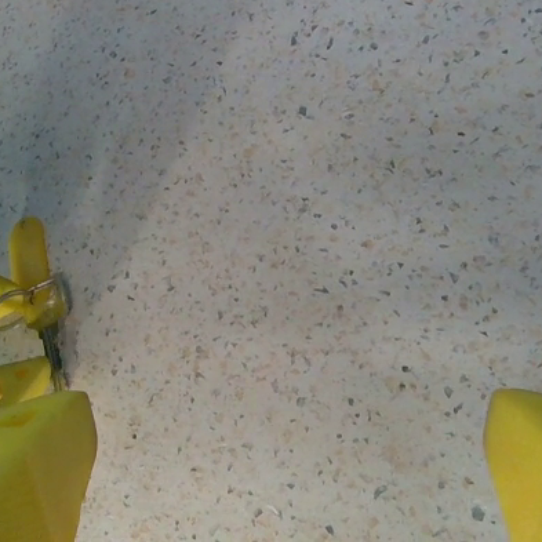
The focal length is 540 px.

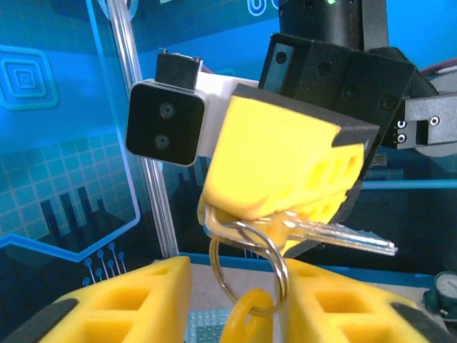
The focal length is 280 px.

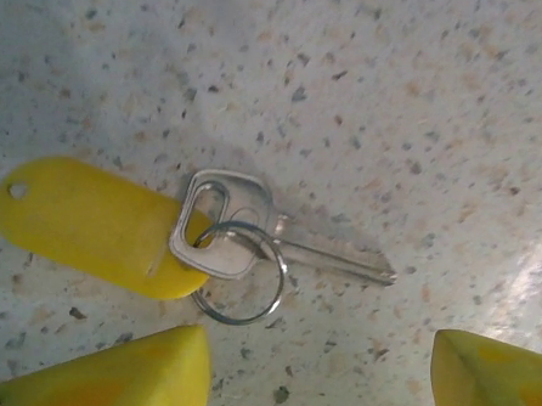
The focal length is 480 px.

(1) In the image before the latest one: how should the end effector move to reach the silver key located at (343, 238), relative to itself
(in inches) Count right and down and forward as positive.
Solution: +1.2, -0.9, -0.3
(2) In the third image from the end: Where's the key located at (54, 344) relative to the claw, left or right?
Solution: left
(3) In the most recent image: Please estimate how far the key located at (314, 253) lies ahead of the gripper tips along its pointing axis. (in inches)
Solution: 0.9
